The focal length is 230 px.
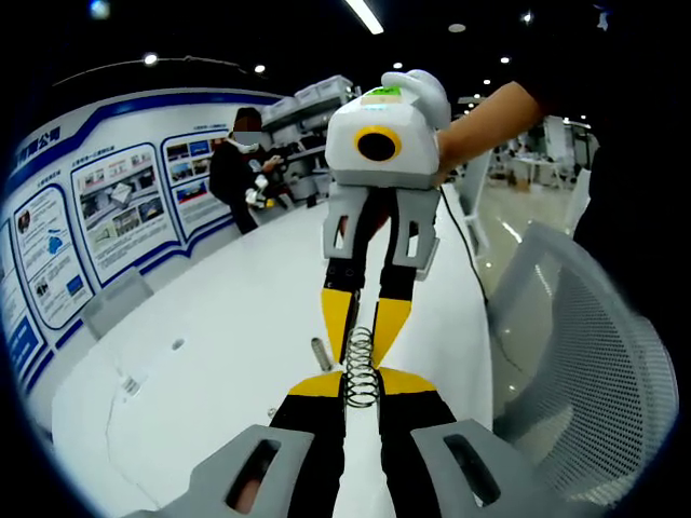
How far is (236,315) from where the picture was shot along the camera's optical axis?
1.544 feet

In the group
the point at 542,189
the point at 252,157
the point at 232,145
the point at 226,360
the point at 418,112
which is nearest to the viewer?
the point at 418,112

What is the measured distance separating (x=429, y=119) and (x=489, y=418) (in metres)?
0.288

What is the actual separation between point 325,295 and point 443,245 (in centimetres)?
51.5

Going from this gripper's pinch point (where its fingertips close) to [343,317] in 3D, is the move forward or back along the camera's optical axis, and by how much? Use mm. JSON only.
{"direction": "forward", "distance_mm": 26}

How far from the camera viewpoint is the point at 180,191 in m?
1.742

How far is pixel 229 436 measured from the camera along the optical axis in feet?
0.665

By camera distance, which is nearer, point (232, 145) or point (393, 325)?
point (393, 325)

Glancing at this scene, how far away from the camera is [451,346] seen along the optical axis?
287 mm

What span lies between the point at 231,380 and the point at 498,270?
1.831 meters

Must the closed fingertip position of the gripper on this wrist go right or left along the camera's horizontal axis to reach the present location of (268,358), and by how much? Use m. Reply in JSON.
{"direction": "left", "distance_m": 0.143}

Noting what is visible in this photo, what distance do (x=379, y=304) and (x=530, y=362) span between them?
0.813ft

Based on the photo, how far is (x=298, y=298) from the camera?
495 millimetres

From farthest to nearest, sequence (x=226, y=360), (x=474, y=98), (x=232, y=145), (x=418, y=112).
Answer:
(x=474, y=98)
(x=232, y=145)
(x=226, y=360)
(x=418, y=112)

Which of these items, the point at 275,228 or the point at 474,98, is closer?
the point at 275,228

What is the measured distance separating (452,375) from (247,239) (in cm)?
119.1

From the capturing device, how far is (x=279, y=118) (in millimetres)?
2242

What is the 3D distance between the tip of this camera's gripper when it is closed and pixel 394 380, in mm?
31

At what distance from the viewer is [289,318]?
0.429 meters

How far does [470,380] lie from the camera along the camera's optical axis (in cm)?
23.0

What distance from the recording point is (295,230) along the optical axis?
1055mm

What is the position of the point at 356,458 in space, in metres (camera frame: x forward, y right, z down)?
(0.175, 0.004, 0.202)

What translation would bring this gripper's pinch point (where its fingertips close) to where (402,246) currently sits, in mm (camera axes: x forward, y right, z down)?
(32, 29, -70)

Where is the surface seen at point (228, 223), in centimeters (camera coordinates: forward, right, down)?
(235.5, -145.1, -47.1)

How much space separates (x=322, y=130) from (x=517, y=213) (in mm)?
3261

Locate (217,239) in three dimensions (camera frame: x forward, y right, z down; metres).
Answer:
(2.233, -1.517, -0.284)
